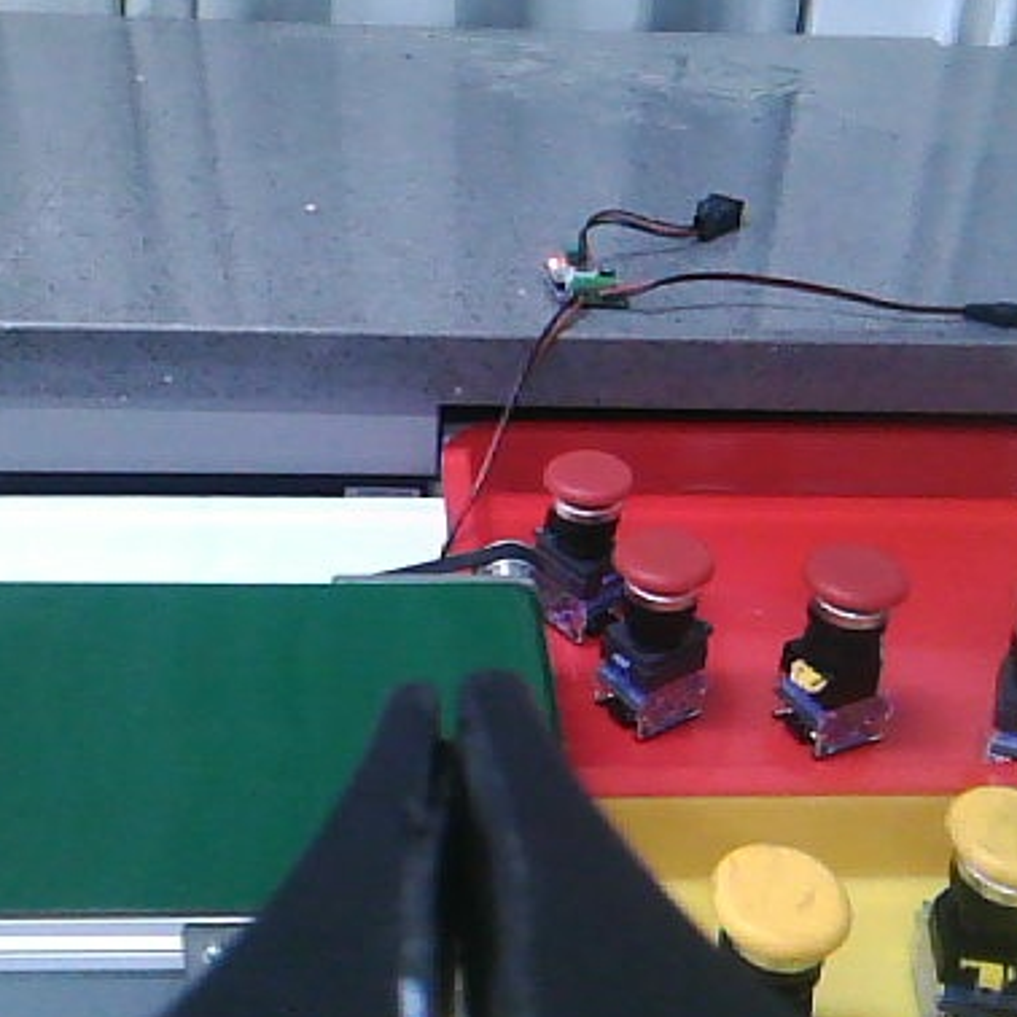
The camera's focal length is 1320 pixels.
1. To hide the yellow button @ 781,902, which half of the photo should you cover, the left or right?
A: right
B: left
A
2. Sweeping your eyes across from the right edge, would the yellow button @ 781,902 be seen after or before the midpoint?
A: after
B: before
B
